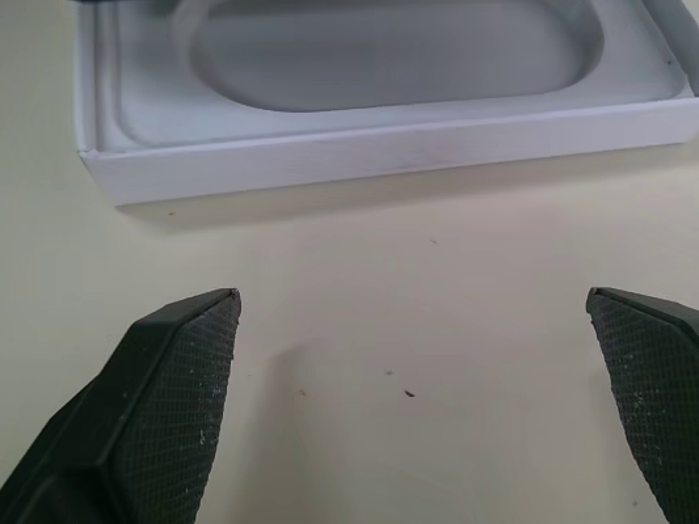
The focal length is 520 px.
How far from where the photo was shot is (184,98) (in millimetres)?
138

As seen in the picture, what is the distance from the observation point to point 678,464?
0.070 metres

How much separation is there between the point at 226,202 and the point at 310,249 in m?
0.028

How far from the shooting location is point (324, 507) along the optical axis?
0.360 feet

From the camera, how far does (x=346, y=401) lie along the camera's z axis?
0.121 metres

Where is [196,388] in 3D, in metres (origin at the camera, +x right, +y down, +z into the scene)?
(-0.023, 0.019, 0.077)

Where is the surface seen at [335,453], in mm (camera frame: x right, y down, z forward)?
(-3, 43, 115)

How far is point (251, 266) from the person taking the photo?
0.453 ft

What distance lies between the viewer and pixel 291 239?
0.143 m

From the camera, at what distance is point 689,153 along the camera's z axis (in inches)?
6.27

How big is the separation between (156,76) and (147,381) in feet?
0.340

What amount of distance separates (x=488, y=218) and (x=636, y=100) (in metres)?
0.053

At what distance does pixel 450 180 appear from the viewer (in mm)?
151

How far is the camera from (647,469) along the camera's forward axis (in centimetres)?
7.8

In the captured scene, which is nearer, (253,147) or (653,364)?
(653,364)

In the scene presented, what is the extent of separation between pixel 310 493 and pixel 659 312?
7.8cm

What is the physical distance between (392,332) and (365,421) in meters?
0.023

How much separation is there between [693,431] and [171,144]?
123 mm

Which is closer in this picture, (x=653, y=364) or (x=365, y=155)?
(x=653, y=364)

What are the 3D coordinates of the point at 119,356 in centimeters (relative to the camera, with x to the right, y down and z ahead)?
(-3.0, 1.2, 6.8)

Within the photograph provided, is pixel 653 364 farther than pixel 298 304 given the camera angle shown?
No
